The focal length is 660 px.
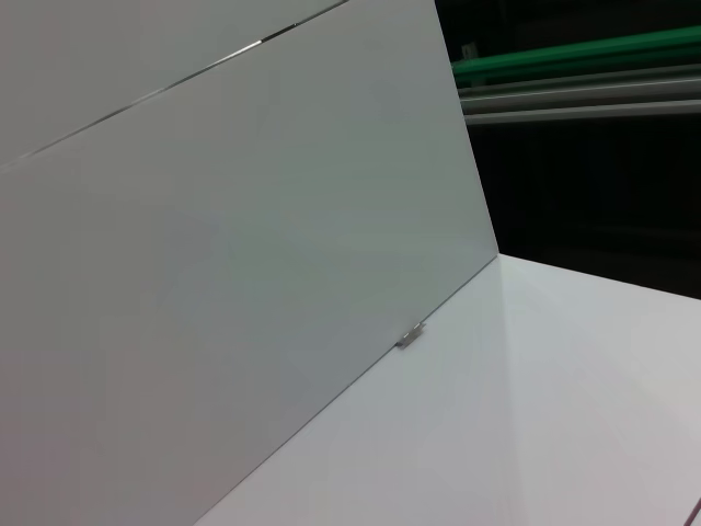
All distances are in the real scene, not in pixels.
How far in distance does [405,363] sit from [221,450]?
0.238 meters

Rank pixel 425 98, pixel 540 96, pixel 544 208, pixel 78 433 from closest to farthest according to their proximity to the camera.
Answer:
pixel 78 433 → pixel 425 98 → pixel 540 96 → pixel 544 208

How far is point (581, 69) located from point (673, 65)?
10.97 inches

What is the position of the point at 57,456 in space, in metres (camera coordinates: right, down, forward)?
(-0.255, 0.162, 0.568)

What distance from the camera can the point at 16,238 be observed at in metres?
0.524

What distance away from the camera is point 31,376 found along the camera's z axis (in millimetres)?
545

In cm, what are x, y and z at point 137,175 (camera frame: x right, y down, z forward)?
(-19.2, -7.8, 58.1)

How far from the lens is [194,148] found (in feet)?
2.007

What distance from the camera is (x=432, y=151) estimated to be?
32.10 inches

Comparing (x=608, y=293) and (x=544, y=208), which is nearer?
(x=608, y=293)

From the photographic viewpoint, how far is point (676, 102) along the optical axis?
6.349 feet

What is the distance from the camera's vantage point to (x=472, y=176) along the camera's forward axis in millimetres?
870

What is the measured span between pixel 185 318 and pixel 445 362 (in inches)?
12.13

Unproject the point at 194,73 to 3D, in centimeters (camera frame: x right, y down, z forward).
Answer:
(-14.8, -17.3, 60.2)

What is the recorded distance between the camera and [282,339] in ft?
2.324

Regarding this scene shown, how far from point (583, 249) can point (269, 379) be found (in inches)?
89.69

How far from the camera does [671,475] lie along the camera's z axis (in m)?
0.563

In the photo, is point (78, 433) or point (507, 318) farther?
point (507, 318)

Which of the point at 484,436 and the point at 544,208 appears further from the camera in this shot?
the point at 544,208

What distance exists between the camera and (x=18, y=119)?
0.513 meters

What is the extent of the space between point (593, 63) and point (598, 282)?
1509mm

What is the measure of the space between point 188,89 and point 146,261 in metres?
0.159

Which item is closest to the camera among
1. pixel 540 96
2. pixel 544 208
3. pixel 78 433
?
pixel 78 433
